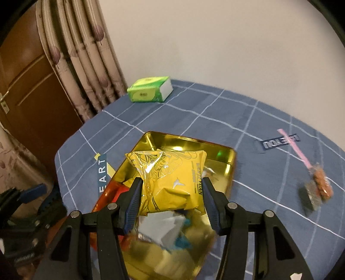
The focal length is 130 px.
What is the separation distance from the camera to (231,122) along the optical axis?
303mm

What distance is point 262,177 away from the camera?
7.84 inches

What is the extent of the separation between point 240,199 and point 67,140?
22.53 inches

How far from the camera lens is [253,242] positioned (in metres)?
0.133

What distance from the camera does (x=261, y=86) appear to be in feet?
1.012

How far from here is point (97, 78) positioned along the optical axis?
0.698 metres

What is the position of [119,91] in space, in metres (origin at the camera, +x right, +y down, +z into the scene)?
(-0.379, -0.396, 0.849)

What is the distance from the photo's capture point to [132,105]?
444mm

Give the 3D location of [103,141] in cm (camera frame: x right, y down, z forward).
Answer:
(-19.8, -1.6, 34.6)

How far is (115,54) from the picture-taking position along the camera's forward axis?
0.678m

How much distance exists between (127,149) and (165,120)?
0.406ft

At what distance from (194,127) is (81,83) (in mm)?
782

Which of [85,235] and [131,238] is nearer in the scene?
[85,235]

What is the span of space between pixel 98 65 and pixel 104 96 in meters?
0.236

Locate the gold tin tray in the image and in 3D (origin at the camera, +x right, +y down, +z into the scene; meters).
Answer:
(224, 170), at (0.095, 0.043, 0.225)

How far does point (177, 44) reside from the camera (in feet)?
1.304

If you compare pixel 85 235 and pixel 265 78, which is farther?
pixel 265 78

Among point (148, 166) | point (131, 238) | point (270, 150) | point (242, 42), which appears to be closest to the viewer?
point (148, 166)

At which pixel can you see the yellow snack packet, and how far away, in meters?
[172, 183], 0.106 meters
